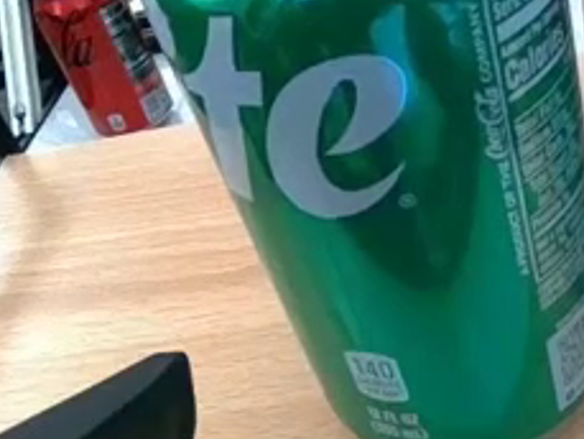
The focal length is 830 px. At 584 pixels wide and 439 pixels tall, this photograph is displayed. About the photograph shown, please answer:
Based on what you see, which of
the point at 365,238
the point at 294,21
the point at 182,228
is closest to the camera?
the point at 294,21

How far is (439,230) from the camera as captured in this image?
0.133m

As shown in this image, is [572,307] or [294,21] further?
[572,307]

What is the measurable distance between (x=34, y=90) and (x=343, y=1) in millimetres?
701

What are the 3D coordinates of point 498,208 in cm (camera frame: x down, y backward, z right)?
(-0.2, -13.3, 3.4)

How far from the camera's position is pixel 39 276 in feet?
0.913

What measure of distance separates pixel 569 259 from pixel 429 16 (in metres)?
0.058

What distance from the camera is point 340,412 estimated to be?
178mm

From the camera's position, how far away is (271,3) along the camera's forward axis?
11.4 cm

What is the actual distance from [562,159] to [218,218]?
6.02 inches

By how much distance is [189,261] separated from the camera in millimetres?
258

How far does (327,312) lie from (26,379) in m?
0.120

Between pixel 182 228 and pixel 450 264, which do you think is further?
pixel 182 228

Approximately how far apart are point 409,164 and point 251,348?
0.345ft

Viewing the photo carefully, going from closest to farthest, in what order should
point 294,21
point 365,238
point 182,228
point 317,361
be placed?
point 294,21 → point 365,238 → point 317,361 → point 182,228

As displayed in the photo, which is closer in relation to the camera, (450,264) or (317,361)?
(450,264)

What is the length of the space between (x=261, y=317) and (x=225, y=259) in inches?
1.27

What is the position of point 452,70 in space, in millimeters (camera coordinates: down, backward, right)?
(-21, -117, 23)

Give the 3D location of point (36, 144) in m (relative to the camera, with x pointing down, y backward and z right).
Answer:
(-0.062, -0.731, -0.208)

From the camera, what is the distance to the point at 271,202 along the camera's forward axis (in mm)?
138

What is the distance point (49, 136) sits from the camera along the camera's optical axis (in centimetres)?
72.8

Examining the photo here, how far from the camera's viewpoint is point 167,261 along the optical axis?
262 mm

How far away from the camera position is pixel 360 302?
5.71 inches
